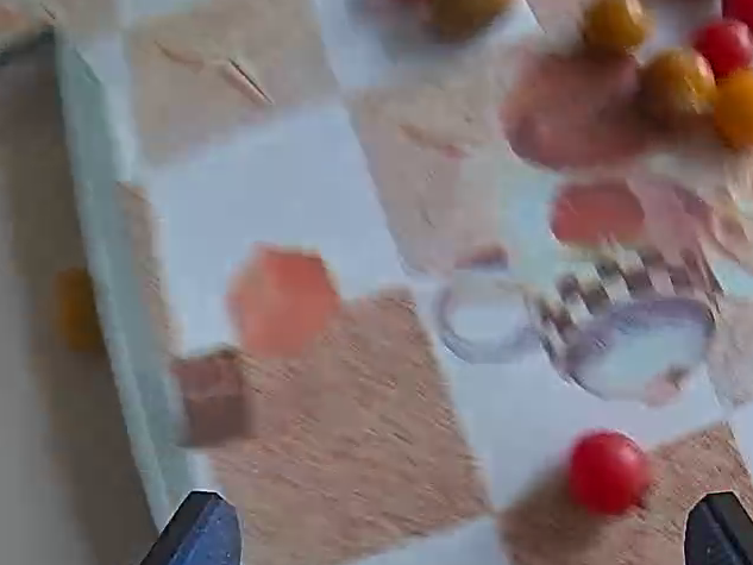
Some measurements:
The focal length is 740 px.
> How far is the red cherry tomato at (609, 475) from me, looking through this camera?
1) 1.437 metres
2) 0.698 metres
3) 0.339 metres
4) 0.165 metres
4) 0.165 metres
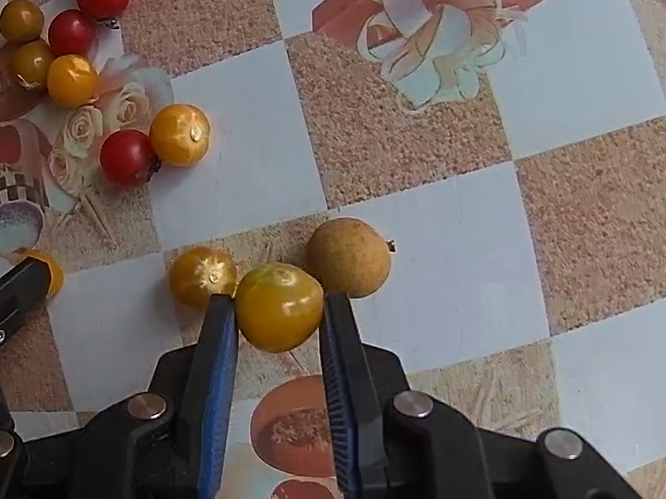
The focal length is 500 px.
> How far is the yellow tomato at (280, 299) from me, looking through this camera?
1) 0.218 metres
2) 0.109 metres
2) 0.109 metres
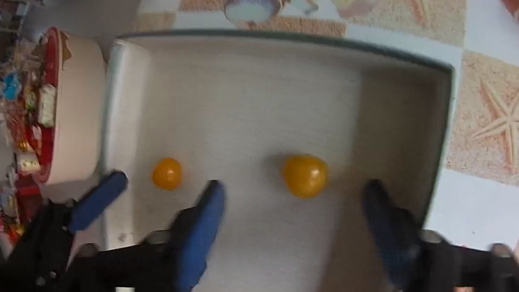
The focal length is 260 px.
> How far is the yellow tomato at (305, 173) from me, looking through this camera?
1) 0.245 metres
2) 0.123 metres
2) 0.123 metres
